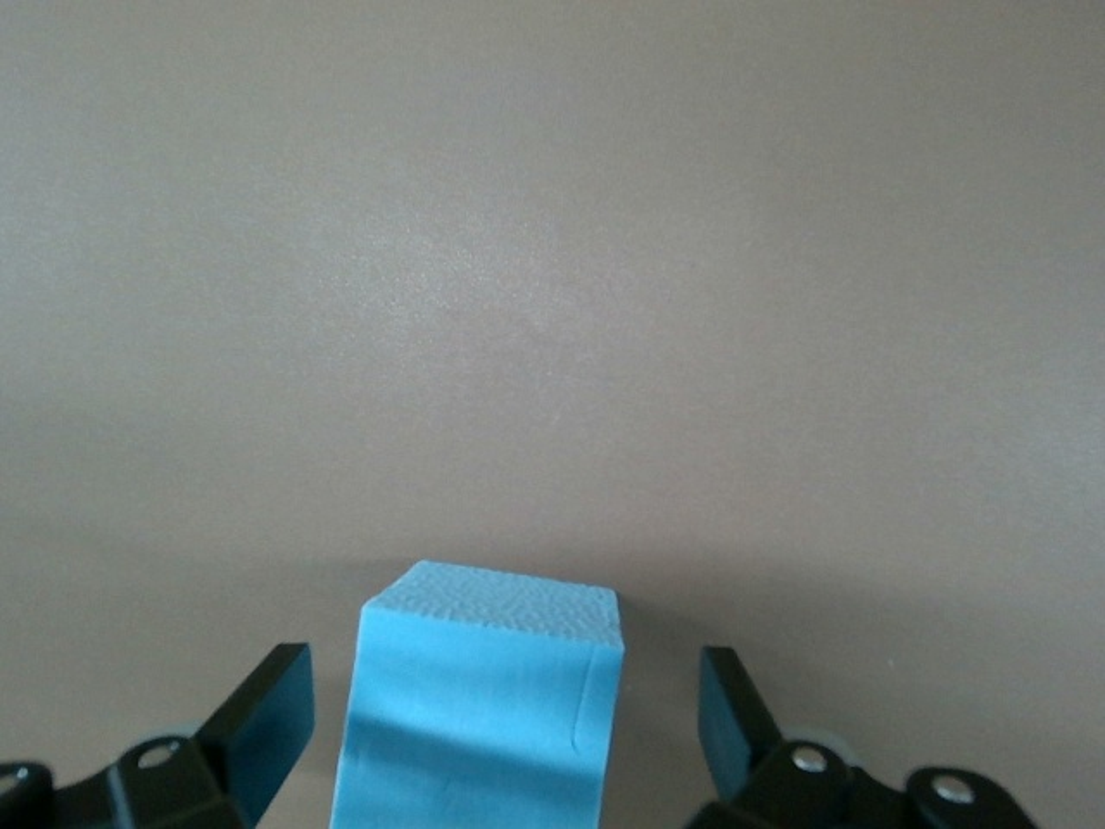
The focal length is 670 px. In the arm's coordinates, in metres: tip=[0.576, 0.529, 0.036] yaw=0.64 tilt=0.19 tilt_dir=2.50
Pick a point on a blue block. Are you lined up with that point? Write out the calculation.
Blue block: at (486, 700)
Spot straight below the gripper: (512, 660)
Error right in the picture ~ -0.003 m
Error up in the picture ~ -0.002 m
Picture right, in the arm's axes = (cos(yaw), sin(yaw)) = (cos(0.64), sin(0.64)) = (0.802, 0.597)
Picture up, in the arm's axes = (-sin(yaw), cos(yaw)) = (-0.597, 0.802)
Move = error right * picture right + error up * picture up = -0.003 * (0.802, 0.597) + (-0.002) * (-0.597, 0.802) = (-0.001, -0.003) m
Target = tip + move = (0.576, 0.529) + (-0.001, -0.003) = (0.575, 0.526) m
Length of the move = sqrt((-0.001)**2 + (-0.003)**2) = 0.003 m
Lined up (within 0.02 m)? 0.003 < 0.02, so yes
